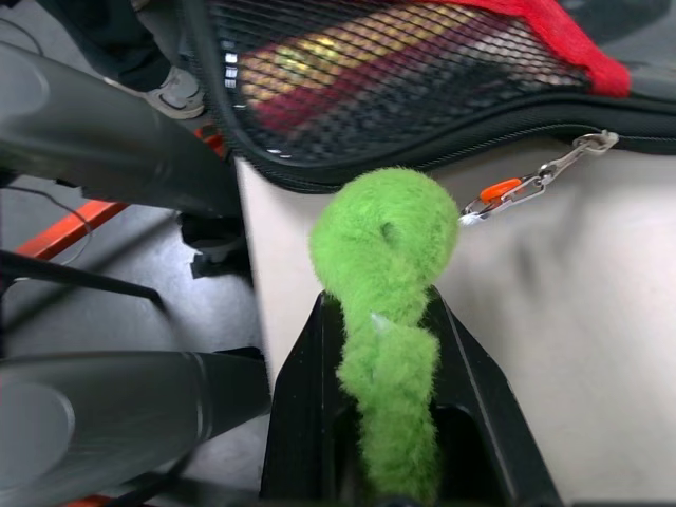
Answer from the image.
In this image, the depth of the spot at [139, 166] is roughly 37.7 cm.
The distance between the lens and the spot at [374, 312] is 6.9 cm.
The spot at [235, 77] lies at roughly 13.4 cm from the camera.
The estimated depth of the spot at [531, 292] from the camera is 13.8 cm.
